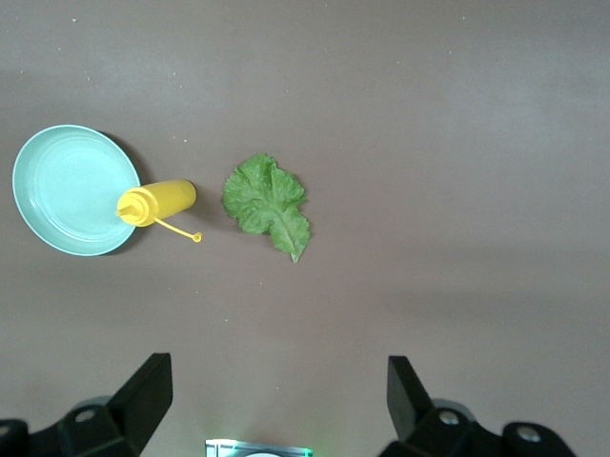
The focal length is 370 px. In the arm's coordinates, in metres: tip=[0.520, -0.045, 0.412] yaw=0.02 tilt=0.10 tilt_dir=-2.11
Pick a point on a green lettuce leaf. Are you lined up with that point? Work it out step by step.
Green lettuce leaf: pixel (263, 194)
Where the gripper would land: (311, 216)
Error right in the image ≈ -0.071 m
Error up in the image ≈ 0.034 m
Image right, in the arm's axes = (cos(yaw), sin(yaw)) = (cos(0.02), sin(0.02)) = (1.000, 0.020)
Image up, in the arm's axes = (-sin(yaw), cos(yaw)) = (-0.020, 1.000)
Move = error right × image right + error up × image up = -0.071 × (1.000, 0.020) + 0.034 × (-0.020, 1.000) = (-0.072, 0.033) m
Target = tip + move = (0.520, -0.045) + (-0.072, 0.033) = (0.448, -0.012) m
Length of the move = √((-0.072)² + 0.033²) = 0.079 m
Lined up (within 0.02 m)? 0.079 ≥ 0.02, so no
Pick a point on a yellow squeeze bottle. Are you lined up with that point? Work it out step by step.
Yellow squeeze bottle: pixel (145, 205)
Where the gripper would land: (311, 216)
Error right in the image ≈ -0.187 m
Error up in the image ≈ 0.038 m
Image right, in the arm's axes = (cos(yaw), sin(yaw)) = (cos(0.02), sin(0.02)) = (1.000, 0.020)
Image up, in the arm's axes = (-sin(yaw), cos(yaw)) = (-0.020, 1.000)
Move = error right × image right + error up × image up = -0.187 × (1.000, 0.020) + 0.038 × (-0.020, 1.000) = (-0.188, 0.034) m
Target = tip + move = (0.520, -0.045) + (-0.188, 0.034) = (0.332, -0.011) m
Length of the move = √((-0.188)² + 0.034²) = 0.191 m
Lined up (within 0.02 m)? 0.191 ≥ 0.02, so no
